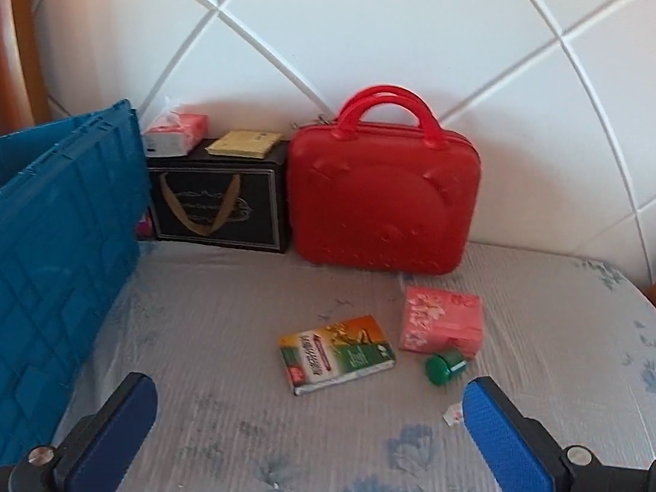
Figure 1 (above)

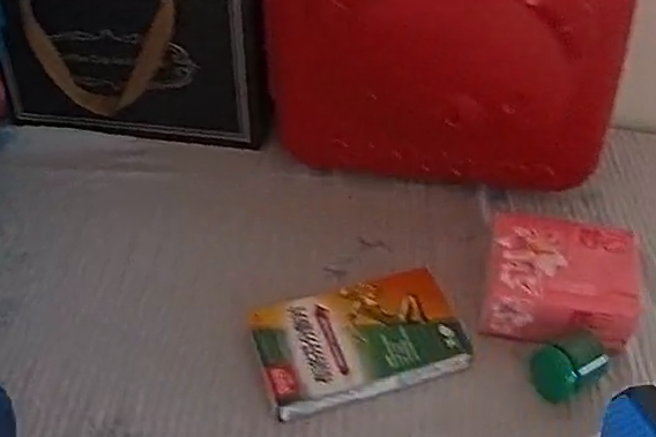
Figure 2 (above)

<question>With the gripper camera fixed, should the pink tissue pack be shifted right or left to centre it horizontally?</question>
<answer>Left</answer>
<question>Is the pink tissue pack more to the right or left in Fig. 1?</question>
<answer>Right</answer>
